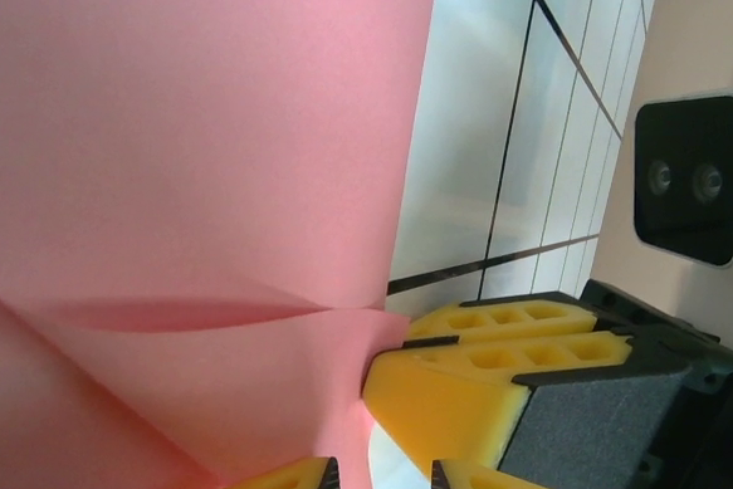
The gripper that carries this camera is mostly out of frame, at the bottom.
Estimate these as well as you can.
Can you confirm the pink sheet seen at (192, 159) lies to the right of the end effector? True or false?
False
